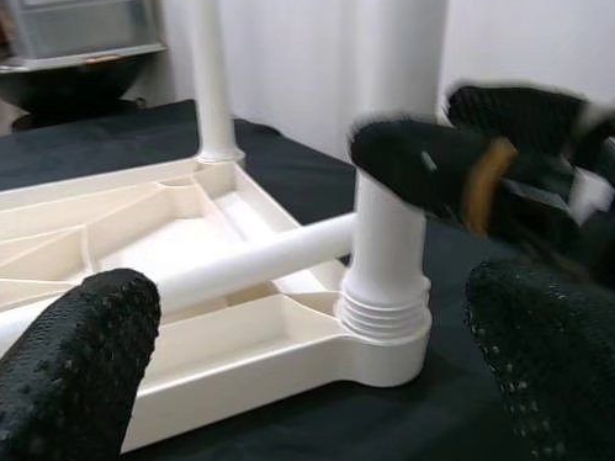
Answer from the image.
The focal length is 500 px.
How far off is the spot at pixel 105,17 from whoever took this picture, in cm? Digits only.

87.3

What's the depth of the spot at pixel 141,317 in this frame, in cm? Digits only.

8.9

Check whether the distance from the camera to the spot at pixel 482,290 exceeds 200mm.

no

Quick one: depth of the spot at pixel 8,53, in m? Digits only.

0.962

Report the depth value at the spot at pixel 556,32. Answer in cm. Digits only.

43.0

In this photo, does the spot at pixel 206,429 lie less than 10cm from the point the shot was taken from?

no

